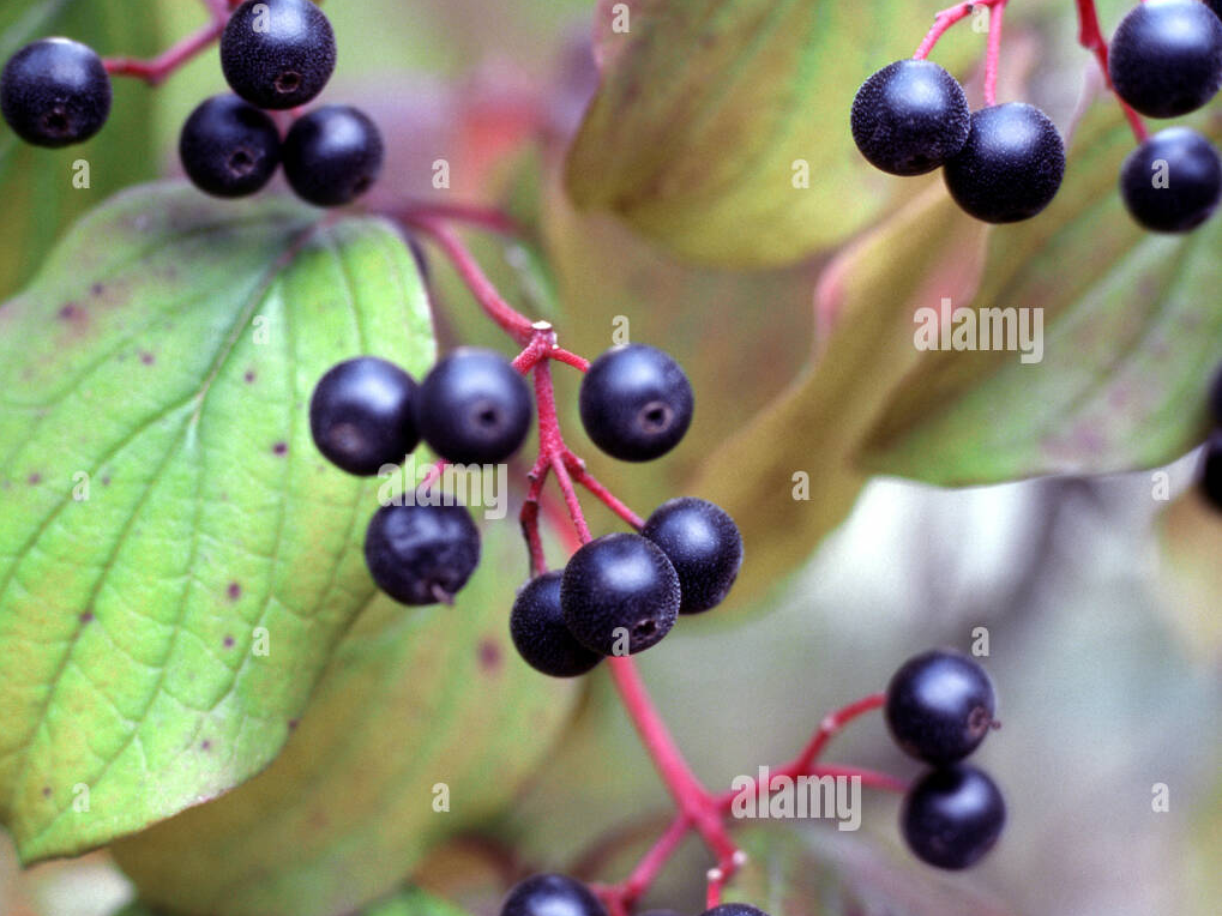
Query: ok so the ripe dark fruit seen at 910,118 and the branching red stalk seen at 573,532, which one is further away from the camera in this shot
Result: The branching red stalk
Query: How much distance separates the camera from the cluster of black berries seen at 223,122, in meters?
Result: Roughly 0.124 m
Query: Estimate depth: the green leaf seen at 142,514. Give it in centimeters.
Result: Roughly 12.4 cm
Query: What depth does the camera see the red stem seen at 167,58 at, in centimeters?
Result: Roughly 13.0 cm
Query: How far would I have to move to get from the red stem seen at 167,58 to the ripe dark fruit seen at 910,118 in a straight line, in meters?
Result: Roughly 0.046 m
